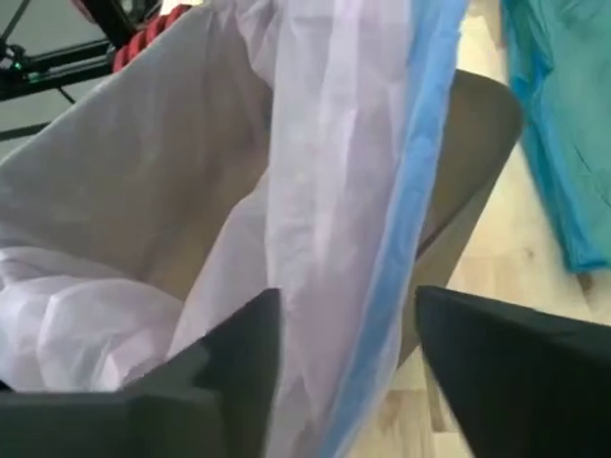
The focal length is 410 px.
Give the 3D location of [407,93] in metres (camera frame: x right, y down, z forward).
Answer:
(0.028, -0.037, 0.113)

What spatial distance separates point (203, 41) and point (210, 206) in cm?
11.7

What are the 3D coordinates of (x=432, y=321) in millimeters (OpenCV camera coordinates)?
(28, 20, 91)

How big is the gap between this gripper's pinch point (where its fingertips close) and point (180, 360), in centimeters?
5.2

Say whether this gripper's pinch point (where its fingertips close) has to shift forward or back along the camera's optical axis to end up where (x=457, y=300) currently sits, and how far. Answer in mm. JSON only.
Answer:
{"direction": "back", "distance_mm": 26}

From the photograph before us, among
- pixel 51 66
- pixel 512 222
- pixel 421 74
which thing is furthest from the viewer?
pixel 51 66

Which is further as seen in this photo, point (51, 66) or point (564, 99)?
point (51, 66)

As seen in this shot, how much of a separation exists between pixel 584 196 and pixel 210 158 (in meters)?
0.299

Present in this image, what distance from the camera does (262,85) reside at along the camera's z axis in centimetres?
28.0

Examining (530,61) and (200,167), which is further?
(530,61)

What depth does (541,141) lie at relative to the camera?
37.8 centimetres

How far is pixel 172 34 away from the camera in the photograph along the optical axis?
23.5 centimetres

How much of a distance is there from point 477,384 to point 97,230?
24.9 cm

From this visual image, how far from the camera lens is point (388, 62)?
0.113 meters

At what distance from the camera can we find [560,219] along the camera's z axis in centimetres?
34.6

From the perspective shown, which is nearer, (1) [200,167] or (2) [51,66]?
(1) [200,167]

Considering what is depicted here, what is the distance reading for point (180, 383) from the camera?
0.202 ft

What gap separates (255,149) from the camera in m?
0.310

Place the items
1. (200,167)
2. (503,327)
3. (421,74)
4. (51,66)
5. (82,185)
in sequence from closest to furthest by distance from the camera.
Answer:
(503,327) → (421,74) → (82,185) → (200,167) → (51,66)

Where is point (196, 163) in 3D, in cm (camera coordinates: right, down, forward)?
(-7.6, -4.6, 29.0)

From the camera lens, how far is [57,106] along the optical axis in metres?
2.079

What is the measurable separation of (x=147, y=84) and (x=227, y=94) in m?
0.056

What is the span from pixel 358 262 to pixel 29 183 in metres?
0.192

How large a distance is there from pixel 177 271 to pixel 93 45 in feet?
1.818

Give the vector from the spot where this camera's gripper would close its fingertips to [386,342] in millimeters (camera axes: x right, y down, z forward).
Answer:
(12, 13, 9)

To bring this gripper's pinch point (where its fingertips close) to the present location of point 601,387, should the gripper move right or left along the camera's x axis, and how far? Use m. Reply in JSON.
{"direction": "right", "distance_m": 0.024}

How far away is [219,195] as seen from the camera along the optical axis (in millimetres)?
314
